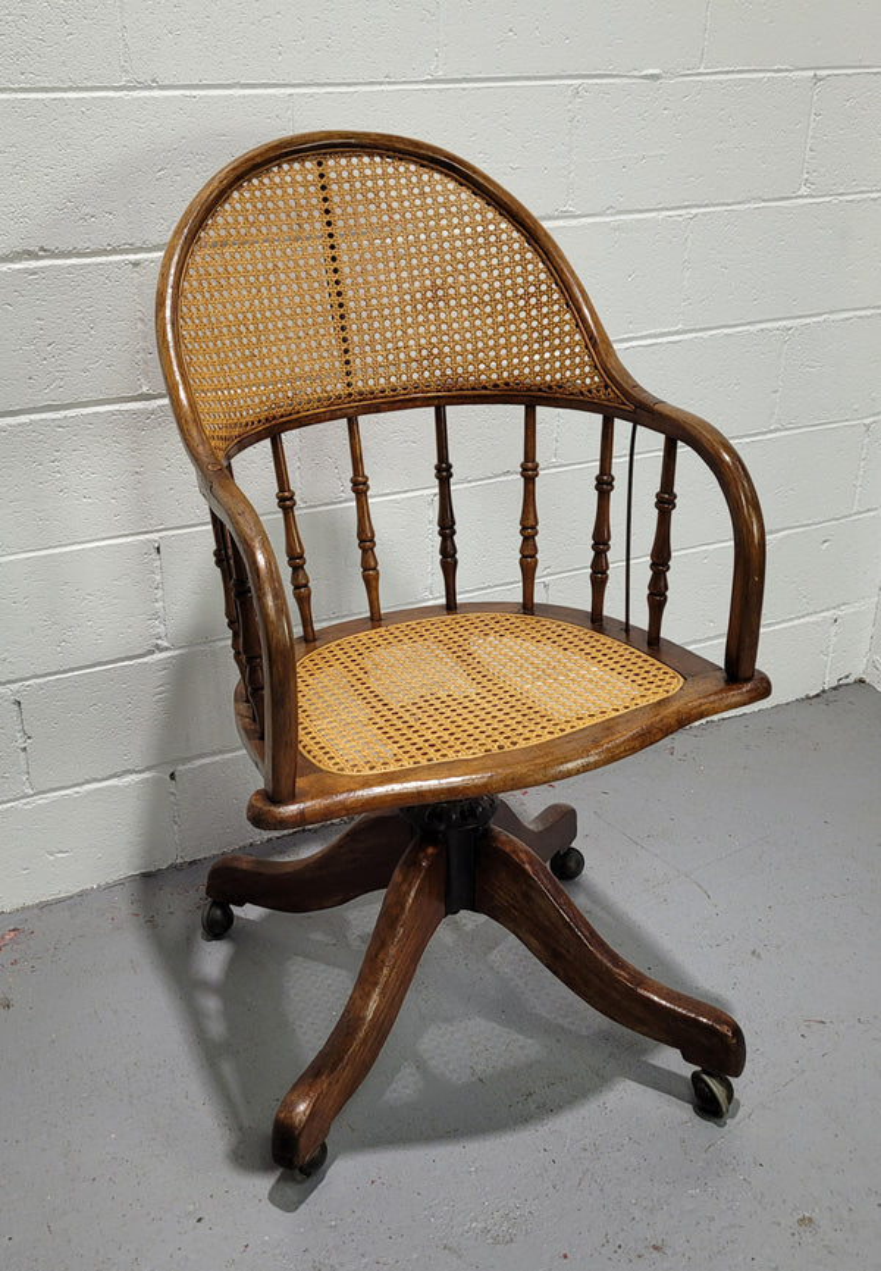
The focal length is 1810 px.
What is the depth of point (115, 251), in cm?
186.3
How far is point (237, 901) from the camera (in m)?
1.98
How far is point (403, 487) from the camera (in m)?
2.10
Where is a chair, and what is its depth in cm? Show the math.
Position in the image: (444, 676)
Edges: (348, 132), (708, 1110)
Size in pixels = √((708 − 348)² + (1110 − 132)²) = 1042 px
Actual size ≈ 101.4 cm
Depth = focal length × actual size / size in pixels = 1810 × 101.4 / 1042 = 176.1 cm
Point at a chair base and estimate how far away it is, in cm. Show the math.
Position in the image: (408, 920)
Edges: (206, 929), (734, 1021)
Size in pixels = √((734 − 206)² + (1021 − 929)²) = 536 px
Actual size ≈ 52.2 cm
Depth = focal length × actual size / size in pixels = 1810 × 52.2 / 536 = 176.3 cm
